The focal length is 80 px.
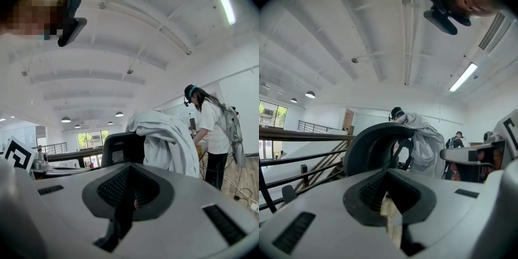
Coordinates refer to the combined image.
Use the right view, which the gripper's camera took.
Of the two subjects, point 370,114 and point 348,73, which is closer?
point 348,73

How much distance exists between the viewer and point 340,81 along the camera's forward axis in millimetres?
3620

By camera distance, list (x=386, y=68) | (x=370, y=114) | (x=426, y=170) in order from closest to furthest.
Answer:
(x=426, y=170), (x=386, y=68), (x=370, y=114)

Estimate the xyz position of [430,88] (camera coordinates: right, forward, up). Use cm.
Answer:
(182.1, 289.6, 179.9)

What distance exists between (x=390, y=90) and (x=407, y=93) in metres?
0.790

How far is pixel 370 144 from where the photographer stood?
7.11 inches

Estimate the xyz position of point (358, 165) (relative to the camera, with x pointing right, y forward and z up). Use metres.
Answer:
(-0.070, 0.162, -0.085)

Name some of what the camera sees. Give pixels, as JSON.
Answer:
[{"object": "dark railing", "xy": [274, 132]}]

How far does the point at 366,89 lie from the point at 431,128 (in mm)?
3937

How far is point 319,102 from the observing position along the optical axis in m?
4.016

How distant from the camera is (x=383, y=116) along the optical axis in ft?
15.444

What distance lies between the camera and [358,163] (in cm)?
16.3

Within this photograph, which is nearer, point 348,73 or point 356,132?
point 348,73

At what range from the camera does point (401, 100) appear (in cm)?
309.9

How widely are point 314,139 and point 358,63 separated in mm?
3397

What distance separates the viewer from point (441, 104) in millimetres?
2801

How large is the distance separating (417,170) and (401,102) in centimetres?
318.7

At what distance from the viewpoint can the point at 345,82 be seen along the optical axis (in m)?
3.666
